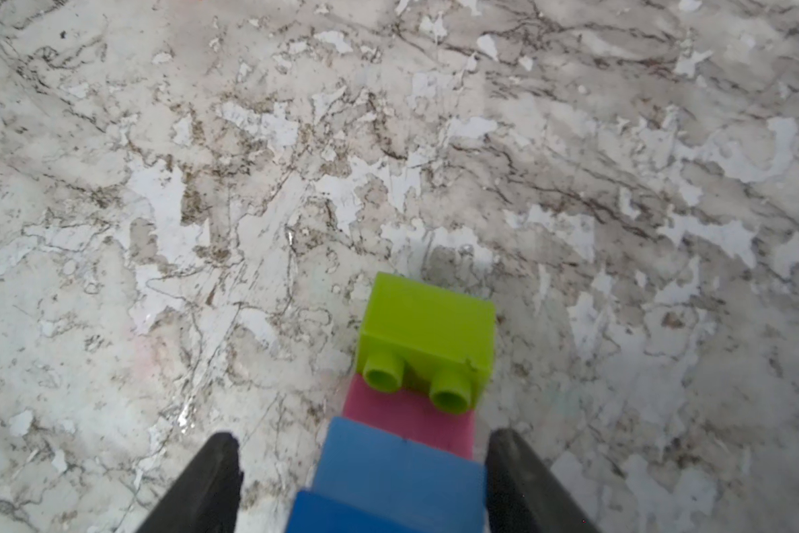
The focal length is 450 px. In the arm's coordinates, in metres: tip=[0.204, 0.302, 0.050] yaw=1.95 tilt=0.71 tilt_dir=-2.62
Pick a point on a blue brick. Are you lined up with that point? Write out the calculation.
Blue brick: at (381, 474)
Where the gripper would land if it went straight down: (354, 462)
Gap right in the picture ≈ 0.006 m
Gap up in the picture ≈ 0.001 m
Picture right, in the arm's axes = (cos(yaw), sin(yaw)) = (cos(1.95), sin(1.95)) = (-0.370, 0.929)
Picture up, in the arm's axes = (-sin(yaw), cos(yaw)) = (-0.929, -0.370)
Move = gap right × picture right + gap up × picture up = 0.006 × (-0.370, 0.929) + 0.001 × (-0.929, -0.370) = (-0.003, 0.005) m
New position = tip + move = (0.204, 0.302) + (-0.003, 0.005) = (0.201, 0.307) m
Length of the move = √((-0.003)² + 0.005²) = 0.006 m
Lined up (within 0.02 m)? 0.006 < 0.02, so yes
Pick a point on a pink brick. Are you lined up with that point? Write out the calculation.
Pink brick: at (403, 412)
Where the gripper would land if it went straight down: (354, 462)
Gap right in the picture ≈ 0.010 m
Gap up in the picture ≈ 0.007 m
Picture right, in the arm's axes = (cos(yaw), sin(yaw)) = (cos(1.95), sin(1.95)) = (-0.370, 0.929)
Picture up, in the arm's axes = (-sin(yaw), cos(yaw)) = (-0.929, -0.370)
Move = gap right × picture right + gap up × picture up = 0.010 × (-0.370, 0.929) + 0.007 × (-0.929, -0.370) = (-0.010, 0.007) m
New position = tip + move = (0.204, 0.302) + (-0.010, 0.007) = (0.194, 0.309) m
Length of the move = √((-0.010)² + 0.007²) = 0.012 m
Lined up (within 0.02 m)? 0.012 < 0.02, so yes
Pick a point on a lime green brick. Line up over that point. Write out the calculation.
Lime green brick: at (426, 345)
Where the gripper would land if it went straight down: (354, 462)
Gap right in the picture ≈ 0.016 m
Gap up in the picture ≈ 0.022 m
Picture right, in the arm's axes = (cos(yaw), sin(yaw)) = (cos(1.95), sin(1.95)) = (-0.370, 0.929)
Picture up, in the arm's axes = (-sin(yaw), cos(yaw)) = (-0.929, -0.370)
Move = gap right × picture right + gap up × picture up = 0.016 × (-0.370, 0.929) + 0.022 × (-0.929, -0.370) = (-0.026, 0.007) m
New position = tip + move = (0.204, 0.302) + (-0.026, 0.007) = (0.178, 0.309) m
Length of the move = √((-0.026)² + 0.007²) = 0.027 m
Lined up before the move (within 0.02 m)? 0.027 ≥ 0.02, so no
